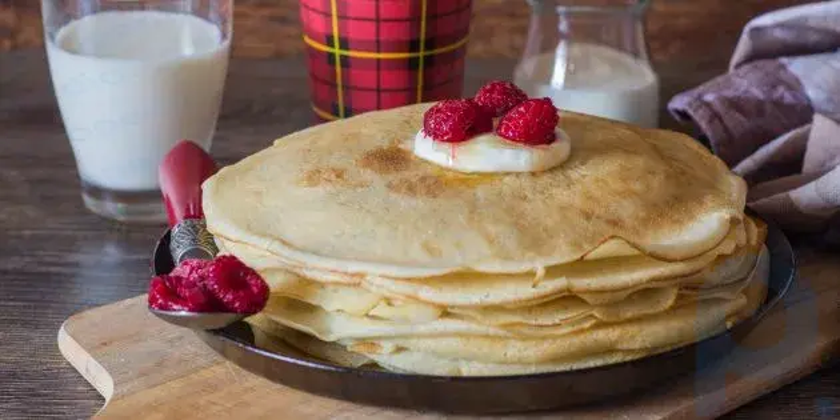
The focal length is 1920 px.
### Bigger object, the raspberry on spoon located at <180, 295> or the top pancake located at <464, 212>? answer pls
the top pancake

